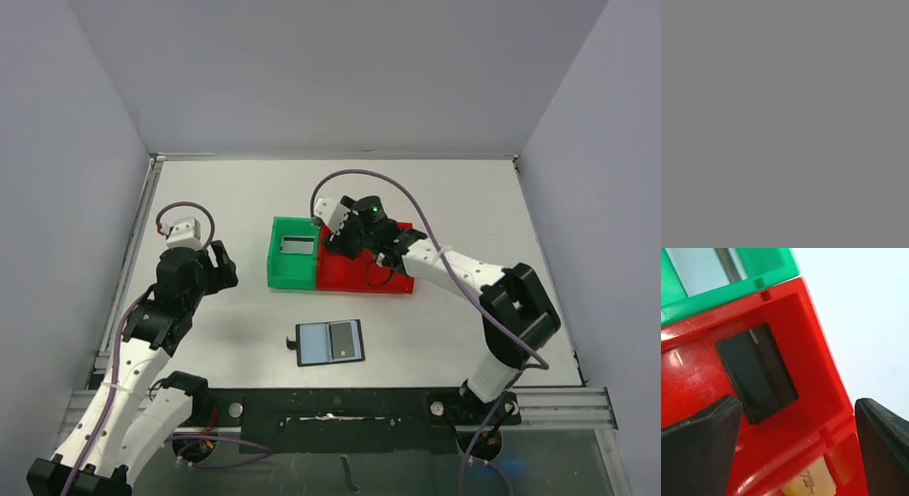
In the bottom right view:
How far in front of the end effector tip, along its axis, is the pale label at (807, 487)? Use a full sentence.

In the gripper's forward direction, the gap from the tips to the pale label at (807, 487) measures 8 mm.

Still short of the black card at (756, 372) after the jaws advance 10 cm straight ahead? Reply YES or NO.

NO

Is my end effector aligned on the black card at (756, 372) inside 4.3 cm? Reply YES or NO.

NO

